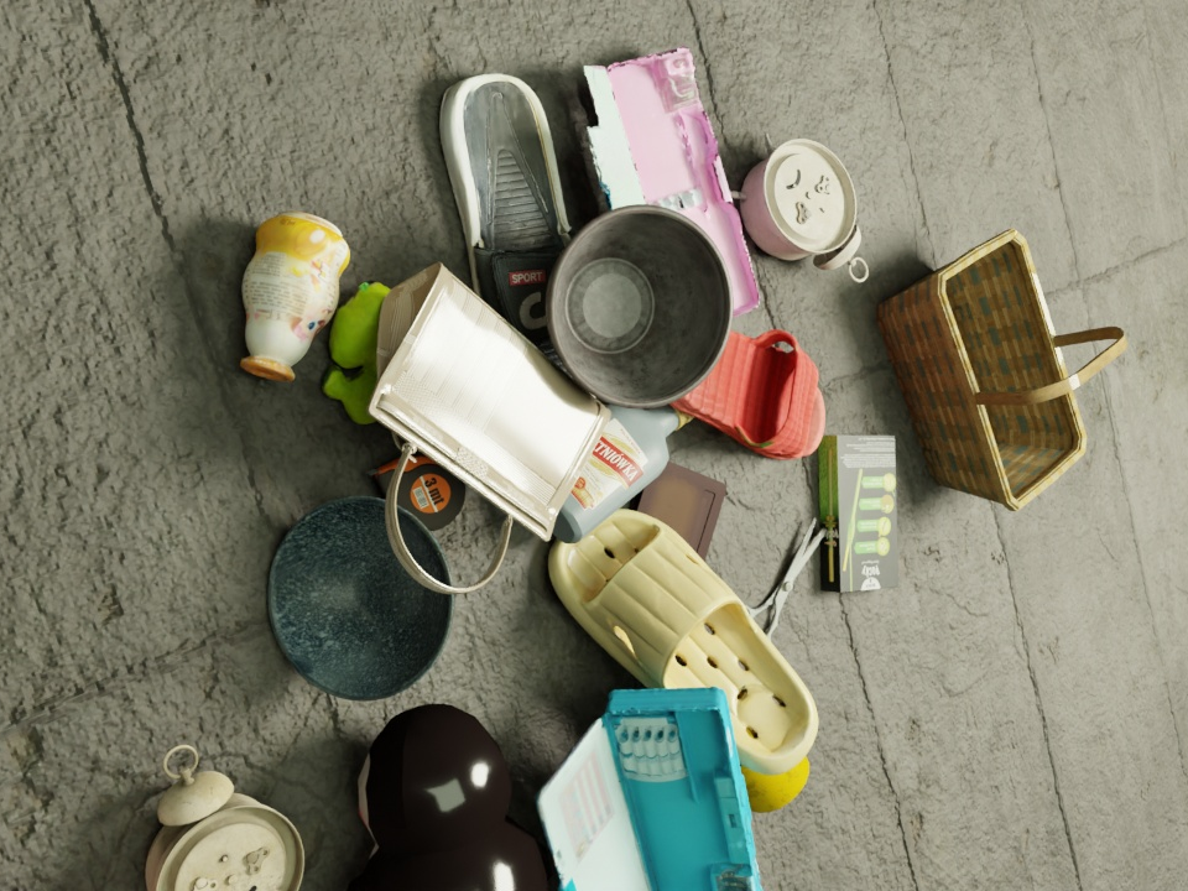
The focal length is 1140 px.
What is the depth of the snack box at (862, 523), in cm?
109.2
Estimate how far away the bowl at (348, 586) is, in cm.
78.1
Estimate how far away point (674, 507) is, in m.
0.96
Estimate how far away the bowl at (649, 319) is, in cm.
84.1
